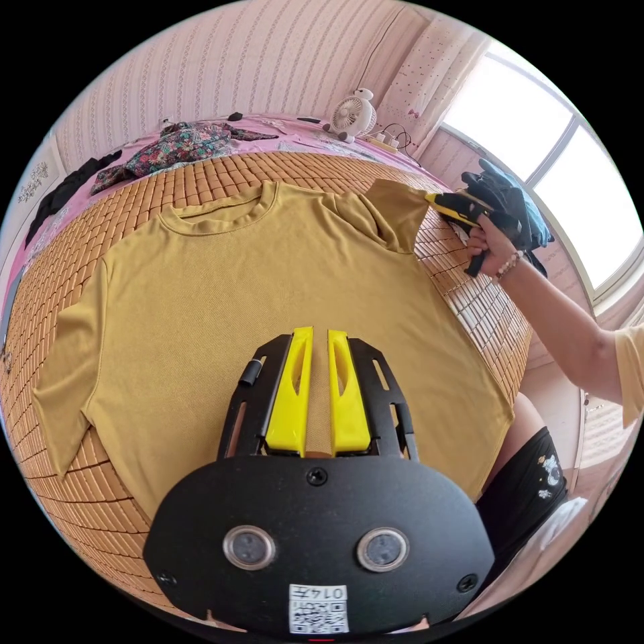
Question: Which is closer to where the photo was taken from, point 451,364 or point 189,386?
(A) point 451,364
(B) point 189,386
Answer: (B)

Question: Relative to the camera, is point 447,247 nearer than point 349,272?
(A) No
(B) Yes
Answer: (A)

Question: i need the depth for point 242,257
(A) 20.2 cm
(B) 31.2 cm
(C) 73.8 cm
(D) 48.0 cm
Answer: (A)

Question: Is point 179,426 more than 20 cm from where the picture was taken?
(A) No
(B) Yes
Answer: (A)

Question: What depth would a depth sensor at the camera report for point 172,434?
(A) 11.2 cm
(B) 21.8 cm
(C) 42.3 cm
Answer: (A)

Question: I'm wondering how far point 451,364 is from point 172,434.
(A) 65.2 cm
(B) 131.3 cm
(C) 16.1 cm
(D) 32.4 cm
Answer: (D)

